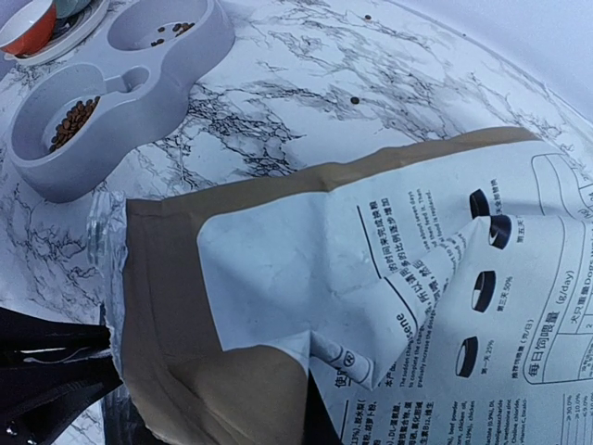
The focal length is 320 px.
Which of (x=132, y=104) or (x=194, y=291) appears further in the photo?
(x=132, y=104)

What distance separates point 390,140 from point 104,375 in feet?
0.947

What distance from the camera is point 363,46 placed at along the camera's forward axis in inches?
13.16

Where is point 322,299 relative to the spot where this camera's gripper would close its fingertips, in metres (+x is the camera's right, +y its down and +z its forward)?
(0.010, -0.025, 0.011)

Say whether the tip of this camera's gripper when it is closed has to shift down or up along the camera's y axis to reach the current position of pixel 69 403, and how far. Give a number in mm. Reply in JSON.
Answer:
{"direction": "down", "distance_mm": 24}

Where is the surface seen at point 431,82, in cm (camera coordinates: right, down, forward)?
(16.3, -15.7, 31.7)

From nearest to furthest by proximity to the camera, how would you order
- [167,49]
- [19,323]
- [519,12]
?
[19,323]
[167,49]
[519,12]

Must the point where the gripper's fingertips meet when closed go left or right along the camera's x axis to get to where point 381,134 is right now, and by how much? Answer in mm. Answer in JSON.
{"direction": "right", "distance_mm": 88}

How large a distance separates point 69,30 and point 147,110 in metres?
0.310

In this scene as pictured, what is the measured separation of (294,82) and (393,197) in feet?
0.788

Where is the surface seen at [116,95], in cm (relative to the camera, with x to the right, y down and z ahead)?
(-15.8, -11.3, 24.9)

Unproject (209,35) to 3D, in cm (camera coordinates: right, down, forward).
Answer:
(-8.5, -19.7, 29.7)

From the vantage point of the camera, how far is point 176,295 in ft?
0.331

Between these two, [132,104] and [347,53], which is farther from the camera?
[347,53]

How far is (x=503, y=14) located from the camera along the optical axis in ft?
1.013

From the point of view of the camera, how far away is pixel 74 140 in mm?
234

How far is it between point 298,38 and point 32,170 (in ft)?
1.054

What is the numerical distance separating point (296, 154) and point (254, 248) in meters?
0.188

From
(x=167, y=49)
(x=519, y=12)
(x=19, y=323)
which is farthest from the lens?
(x=519, y=12)

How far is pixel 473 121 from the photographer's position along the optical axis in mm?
300

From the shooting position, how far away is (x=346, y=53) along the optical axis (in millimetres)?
329

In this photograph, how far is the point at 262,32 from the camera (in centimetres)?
34.2

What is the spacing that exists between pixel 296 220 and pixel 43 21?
0.499 meters

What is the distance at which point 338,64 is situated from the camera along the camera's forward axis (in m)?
0.323

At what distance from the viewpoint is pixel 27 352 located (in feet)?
0.281

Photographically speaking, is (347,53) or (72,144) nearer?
(72,144)

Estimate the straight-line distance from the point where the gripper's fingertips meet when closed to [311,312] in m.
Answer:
0.024
